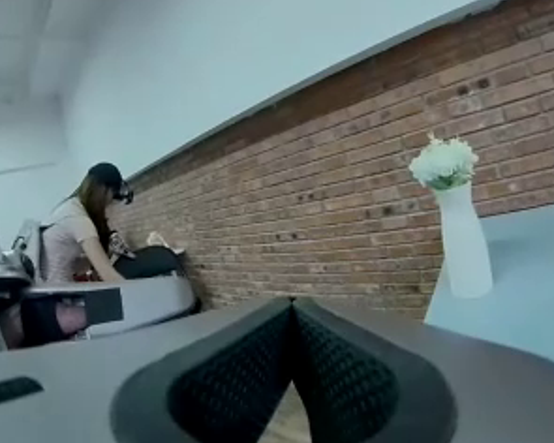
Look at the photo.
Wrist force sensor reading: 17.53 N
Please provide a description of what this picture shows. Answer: The picture shows a dark gripper in the foreground, a white vase of pale flowers on the right, and a seated person wearing a dark cap on the left, in a room with a brick wall.
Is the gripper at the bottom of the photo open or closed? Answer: The gripper appears to be closed, with its fingertips meeting.
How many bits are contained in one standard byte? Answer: Eight bits
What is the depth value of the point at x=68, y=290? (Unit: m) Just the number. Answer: 0.14
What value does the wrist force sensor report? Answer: The wrist force sensor reports 17.53 N.
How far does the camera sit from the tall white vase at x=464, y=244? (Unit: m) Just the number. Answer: 0.50
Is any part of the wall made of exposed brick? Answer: Yes, part of the wall is made of exposed brick.
